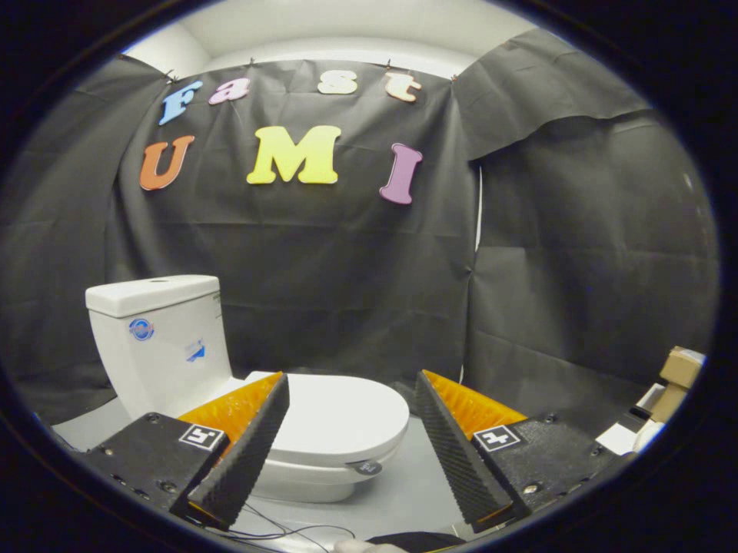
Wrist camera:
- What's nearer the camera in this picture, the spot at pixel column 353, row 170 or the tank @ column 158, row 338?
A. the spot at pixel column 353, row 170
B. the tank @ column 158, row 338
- B
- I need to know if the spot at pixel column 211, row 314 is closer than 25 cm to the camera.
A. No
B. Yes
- A
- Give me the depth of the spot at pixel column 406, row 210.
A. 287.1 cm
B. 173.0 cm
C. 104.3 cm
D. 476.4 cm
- C
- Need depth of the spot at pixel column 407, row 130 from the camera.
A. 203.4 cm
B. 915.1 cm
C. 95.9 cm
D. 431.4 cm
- C
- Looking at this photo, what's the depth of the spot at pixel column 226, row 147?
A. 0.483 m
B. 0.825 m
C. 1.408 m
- B
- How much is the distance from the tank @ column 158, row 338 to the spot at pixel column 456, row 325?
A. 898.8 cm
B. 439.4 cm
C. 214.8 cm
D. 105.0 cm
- D
